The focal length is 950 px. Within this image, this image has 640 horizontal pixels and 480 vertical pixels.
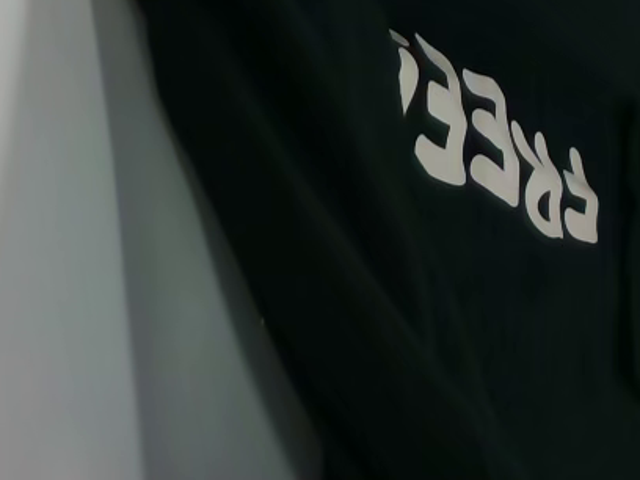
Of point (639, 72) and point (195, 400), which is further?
point (639, 72)

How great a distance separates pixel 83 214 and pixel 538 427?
0.195 metres

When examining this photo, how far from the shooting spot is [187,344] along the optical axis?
0.742 ft

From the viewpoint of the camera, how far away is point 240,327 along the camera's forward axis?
0.242m

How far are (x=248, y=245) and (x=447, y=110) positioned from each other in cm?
13.6

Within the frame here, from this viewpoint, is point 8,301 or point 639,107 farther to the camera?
point 639,107

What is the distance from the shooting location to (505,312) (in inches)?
13.48

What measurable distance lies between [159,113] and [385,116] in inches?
3.17

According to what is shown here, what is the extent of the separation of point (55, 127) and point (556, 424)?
8.61 inches

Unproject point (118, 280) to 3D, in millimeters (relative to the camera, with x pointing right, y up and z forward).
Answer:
(-46, -9, 216)

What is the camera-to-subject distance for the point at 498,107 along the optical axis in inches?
15.05

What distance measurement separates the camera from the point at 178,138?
0.245m

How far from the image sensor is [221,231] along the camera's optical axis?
0.810 ft

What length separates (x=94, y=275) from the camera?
21.1cm

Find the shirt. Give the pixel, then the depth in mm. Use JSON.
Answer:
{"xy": [479, 342], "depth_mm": 323}

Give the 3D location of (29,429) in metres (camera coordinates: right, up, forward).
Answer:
(-0.057, -0.037, 0.188)

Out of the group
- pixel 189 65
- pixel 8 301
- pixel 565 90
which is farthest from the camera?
pixel 565 90

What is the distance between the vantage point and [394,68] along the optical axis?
318 millimetres
